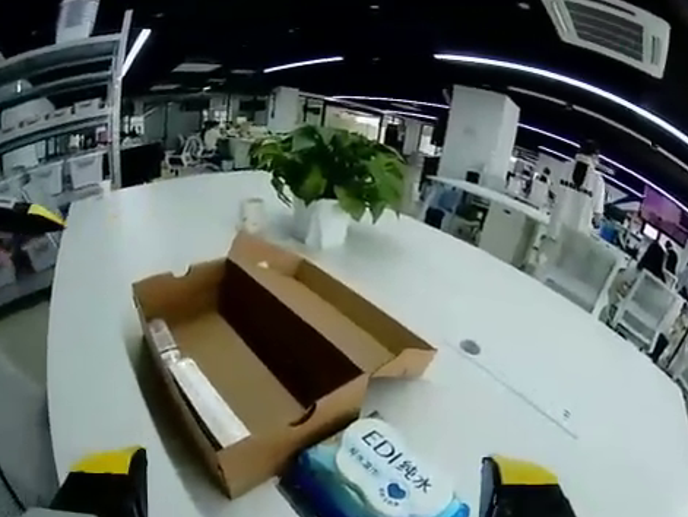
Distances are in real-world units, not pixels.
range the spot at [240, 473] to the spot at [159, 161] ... 288cm
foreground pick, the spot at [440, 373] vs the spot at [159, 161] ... The spot at [440, 373]
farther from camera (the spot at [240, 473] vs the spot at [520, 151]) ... The spot at [520, 151]
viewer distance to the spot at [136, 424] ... 24cm
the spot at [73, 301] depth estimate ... 41cm
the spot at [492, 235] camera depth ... 296cm
